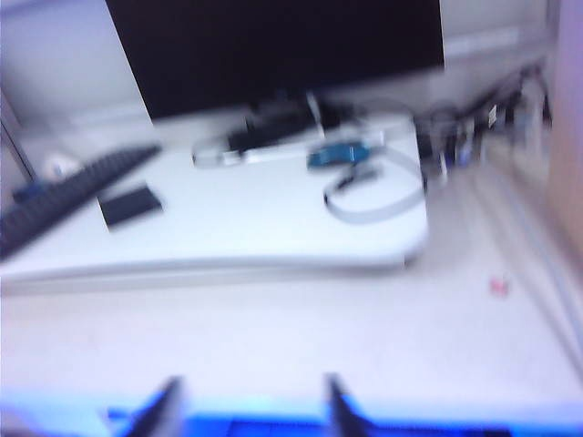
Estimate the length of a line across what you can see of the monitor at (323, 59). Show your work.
Real size ≈ 54.5 cm
Edges: (127, 59), (443, 59)
Apparent size = 443 - 127 = 316 px
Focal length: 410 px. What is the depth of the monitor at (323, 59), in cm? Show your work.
Depth = focal length × real size / apparent size = 410 × 54.5 / 316 = 70.7 cm
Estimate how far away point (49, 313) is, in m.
0.543
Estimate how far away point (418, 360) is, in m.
0.350
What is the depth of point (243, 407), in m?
0.358
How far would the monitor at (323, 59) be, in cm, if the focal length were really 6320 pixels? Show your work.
Depth = focal length × real size / apparent size = 6320 × 54.5 / 316 = 1090.0 cm
